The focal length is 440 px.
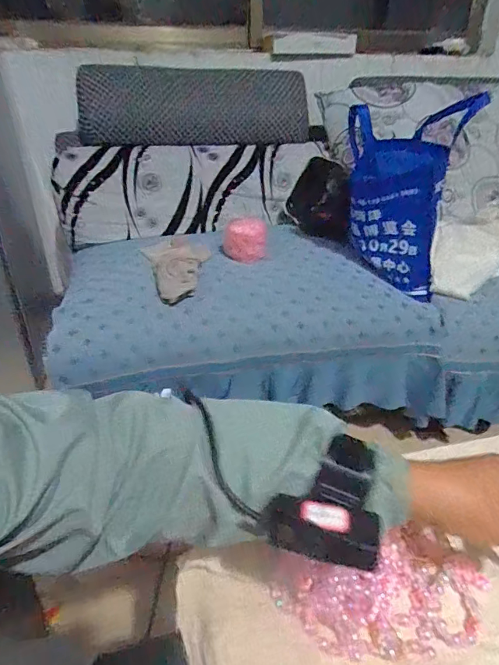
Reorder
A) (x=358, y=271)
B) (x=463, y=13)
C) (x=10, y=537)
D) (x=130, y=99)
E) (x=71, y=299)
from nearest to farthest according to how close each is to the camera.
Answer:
1. (x=10, y=537)
2. (x=71, y=299)
3. (x=358, y=271)
4. (x=130, y=99)
5. (x=463, y=13)

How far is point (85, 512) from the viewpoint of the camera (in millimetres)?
266

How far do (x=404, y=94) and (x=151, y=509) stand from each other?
148.7cm

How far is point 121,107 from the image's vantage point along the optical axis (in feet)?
4.32

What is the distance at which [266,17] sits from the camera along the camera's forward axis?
59.83 inches

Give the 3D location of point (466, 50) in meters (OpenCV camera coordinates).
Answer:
(0.895, -1.164, 1.816)

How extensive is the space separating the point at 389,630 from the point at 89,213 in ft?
4.23

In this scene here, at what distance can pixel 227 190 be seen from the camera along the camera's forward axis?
4.634 feet

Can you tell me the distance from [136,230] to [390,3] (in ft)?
4.33

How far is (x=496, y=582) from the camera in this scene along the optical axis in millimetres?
401

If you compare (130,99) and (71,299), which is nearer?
(71,299)

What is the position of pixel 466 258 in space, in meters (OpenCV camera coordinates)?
(0.581, -0.199, 1.176)

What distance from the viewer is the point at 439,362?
42.73 inches

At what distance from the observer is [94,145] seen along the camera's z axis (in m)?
1.38

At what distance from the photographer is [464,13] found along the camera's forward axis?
1781mm

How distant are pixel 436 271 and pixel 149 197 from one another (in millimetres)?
868

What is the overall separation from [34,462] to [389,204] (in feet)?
3.21

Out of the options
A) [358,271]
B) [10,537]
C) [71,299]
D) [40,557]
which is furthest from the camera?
[358,271]

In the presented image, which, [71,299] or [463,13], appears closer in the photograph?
[71,299]

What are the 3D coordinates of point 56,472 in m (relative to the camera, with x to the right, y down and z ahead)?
(-0.114, 0.083, 0.261)

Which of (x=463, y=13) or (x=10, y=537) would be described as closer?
(x=10, y=537)

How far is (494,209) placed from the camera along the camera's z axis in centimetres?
131.2

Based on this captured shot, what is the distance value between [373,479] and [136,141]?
136.9 cm
